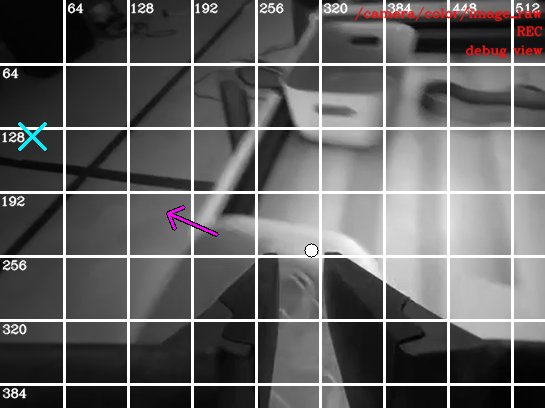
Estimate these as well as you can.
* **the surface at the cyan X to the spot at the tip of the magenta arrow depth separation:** 0.6 meters
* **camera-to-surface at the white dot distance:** 0.2 meters
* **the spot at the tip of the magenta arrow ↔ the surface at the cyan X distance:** 1.3 meters
